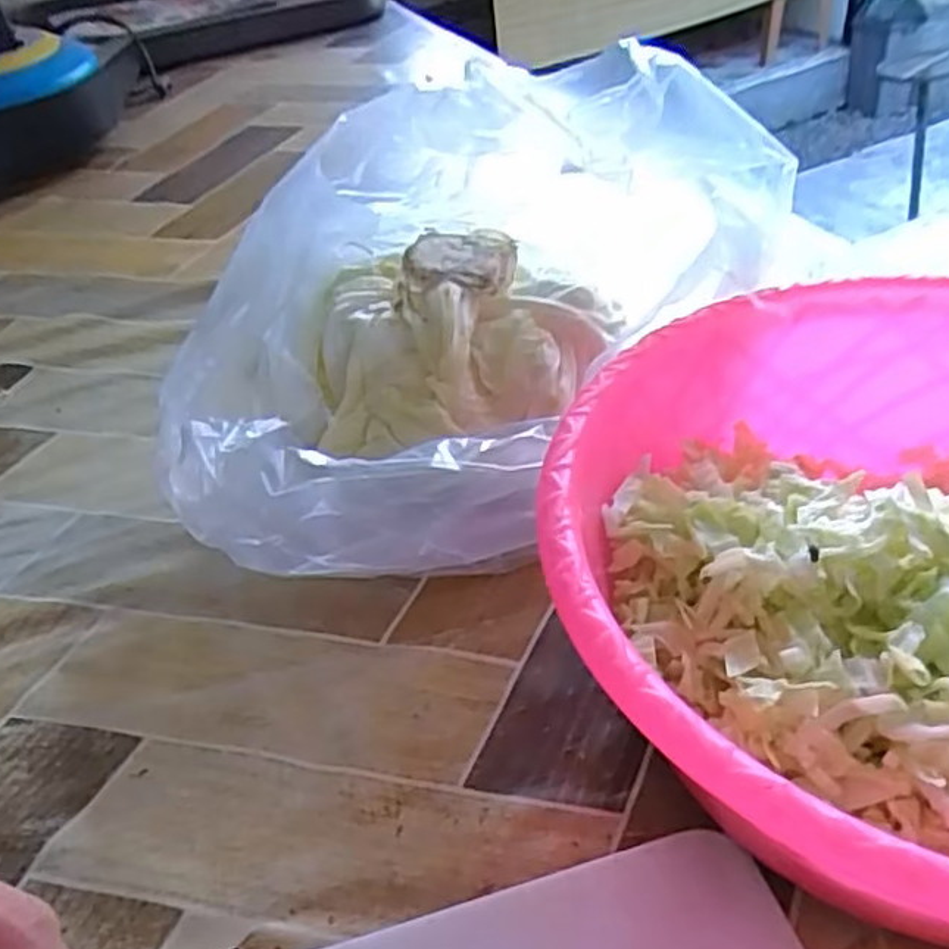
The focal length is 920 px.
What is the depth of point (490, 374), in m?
0.29
